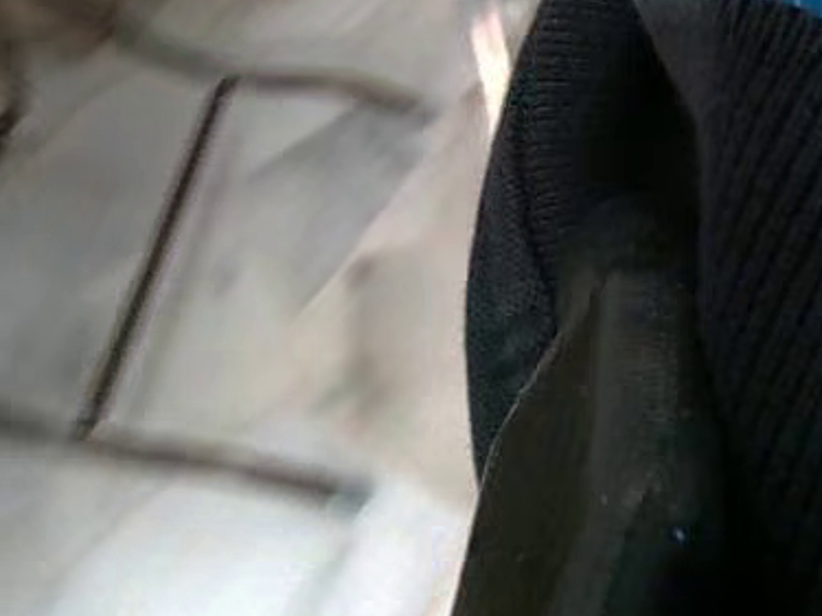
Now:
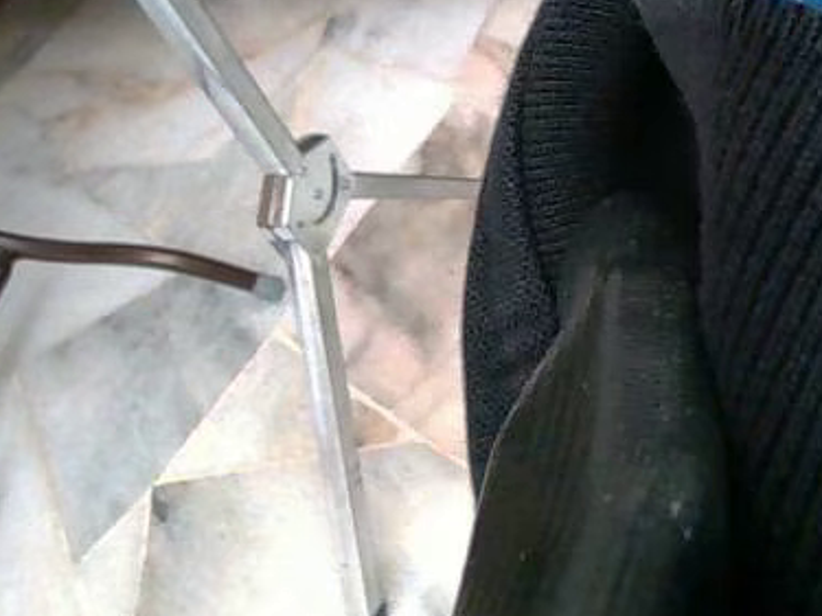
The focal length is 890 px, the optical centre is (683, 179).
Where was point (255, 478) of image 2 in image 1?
[424, 257]
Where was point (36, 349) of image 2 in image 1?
[242, 172]
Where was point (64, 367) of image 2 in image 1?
[264, 185]
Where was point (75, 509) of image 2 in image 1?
[287, 282]
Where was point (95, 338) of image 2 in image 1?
[283, 163]
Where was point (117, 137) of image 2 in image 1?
[279, 18]
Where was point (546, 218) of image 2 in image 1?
on the gripper
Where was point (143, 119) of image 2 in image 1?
[298, 4]
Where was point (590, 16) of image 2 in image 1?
on the gripper
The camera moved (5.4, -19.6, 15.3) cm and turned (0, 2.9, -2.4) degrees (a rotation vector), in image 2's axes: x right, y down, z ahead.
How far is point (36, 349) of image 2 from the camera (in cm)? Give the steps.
Same point in image 1: (242, 172)
Lens distortion: small
Corrected for the turn = (242, 172) rotated by (0, -2.9, 2.4) degrees = (185, 152)
Shift in y = 152 - 349 = -197 px
Pixels from centre = 152 - 179 = -27 px
Depth = (focal length * move down - pixels from centre * move ahead) / shift = (890 * (-19.6) - (-27) * 15.3) / (-197) = (-17444 - (-413.1)) / (-197) = -17030.9 / (-197) = 86.5 cm
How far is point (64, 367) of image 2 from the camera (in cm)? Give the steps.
Same point in image 1: (264, 185)
Lens distortion: small
Corrected for the turn = (264, 185) rotated by (0, -2.9, 2.4) degrees = (208, 166)
Shift in y = 166 - 367 = -201 px
Pixels from centre = 166 - 179 = -13 px
Depth = (focal length * move down - pixels from centre * move ahead) / shift = (890 * (-19.6) - (-13) * 15.3) / (-201) = (-17444 - (-198.9)) / (-201) = -17245.1 / (-201) = 85.8 cm
